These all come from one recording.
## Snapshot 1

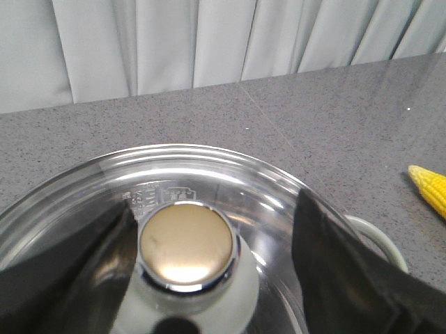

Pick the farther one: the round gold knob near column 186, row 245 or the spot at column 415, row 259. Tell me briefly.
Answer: The spot at column 415, row 259, I'd say.
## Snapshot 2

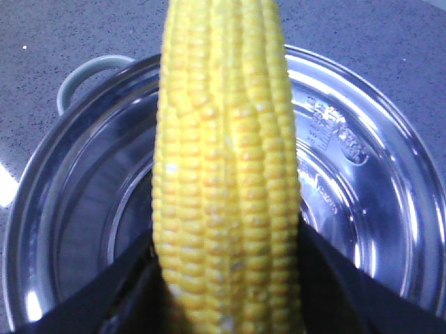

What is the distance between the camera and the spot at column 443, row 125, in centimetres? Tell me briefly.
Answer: 35.2 cm, roughly.
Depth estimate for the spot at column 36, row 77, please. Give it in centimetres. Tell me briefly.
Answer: Depth: 42.0 cm.
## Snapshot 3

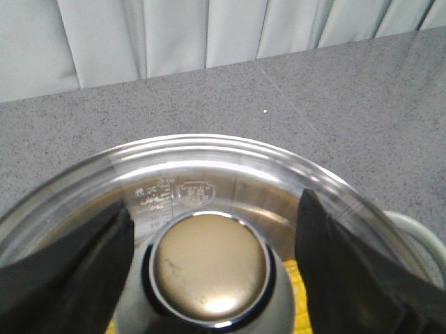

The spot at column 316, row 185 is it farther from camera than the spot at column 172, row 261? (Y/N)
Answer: Y.
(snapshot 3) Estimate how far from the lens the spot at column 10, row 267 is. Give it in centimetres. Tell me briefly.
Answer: I'd say 7.2 cm.
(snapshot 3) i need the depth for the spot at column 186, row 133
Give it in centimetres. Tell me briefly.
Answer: 43.8 cm, roughly.
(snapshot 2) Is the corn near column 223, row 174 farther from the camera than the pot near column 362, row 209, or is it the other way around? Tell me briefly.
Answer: The pot sits farther back.
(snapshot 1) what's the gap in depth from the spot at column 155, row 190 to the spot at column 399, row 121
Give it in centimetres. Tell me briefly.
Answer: Roughly 32.3 cm farther from the camera.
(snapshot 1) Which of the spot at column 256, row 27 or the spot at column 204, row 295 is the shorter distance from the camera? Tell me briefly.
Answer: The spot at column 204, row 295 sits closer.
